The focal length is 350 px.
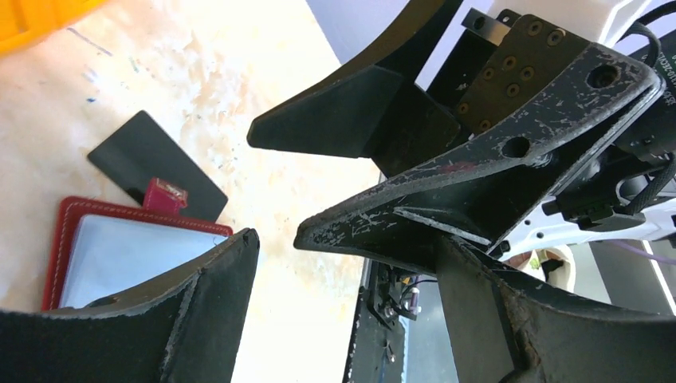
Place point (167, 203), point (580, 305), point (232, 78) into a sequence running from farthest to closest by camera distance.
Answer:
point (232, 78) > point (167, 203) > point (580, 305)

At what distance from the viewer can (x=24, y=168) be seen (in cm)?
16.0

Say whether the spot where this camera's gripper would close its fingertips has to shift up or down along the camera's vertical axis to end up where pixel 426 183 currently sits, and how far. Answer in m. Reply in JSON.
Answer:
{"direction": "up", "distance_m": 0.022}

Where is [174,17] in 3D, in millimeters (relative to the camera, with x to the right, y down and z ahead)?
(-134, -138, 269)

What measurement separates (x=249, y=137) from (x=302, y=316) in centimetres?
19.9

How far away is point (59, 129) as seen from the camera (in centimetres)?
17.7

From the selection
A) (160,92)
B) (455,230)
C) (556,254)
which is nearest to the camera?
(455,230)

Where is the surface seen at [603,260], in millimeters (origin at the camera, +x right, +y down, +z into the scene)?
(706, 188, 926)

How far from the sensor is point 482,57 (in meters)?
0.165

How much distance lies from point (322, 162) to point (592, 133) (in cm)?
31.9

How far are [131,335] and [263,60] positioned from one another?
351 millimetres

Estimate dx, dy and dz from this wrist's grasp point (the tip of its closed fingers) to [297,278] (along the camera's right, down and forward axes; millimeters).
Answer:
(-42, 60, 164)

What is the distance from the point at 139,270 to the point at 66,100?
0.327 feet

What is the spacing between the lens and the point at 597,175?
0.710 ft

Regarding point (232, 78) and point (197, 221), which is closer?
point (197, 221)

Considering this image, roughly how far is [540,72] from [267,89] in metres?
0.278

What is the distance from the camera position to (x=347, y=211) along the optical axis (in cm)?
11.3

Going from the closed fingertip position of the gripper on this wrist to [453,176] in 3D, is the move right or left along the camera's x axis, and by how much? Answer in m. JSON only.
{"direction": "right", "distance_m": 0.036}

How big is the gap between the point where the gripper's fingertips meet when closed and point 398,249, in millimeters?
25

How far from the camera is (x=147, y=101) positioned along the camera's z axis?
8.95 inches

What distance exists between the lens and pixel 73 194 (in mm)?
174

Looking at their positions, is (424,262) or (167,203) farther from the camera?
(167,203)

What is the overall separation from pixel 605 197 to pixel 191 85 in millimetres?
301

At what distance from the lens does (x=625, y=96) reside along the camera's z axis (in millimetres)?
103

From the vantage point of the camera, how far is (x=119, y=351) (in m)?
0.058

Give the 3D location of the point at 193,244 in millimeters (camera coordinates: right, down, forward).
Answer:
(-95, 34, 218)

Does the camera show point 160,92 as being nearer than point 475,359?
No
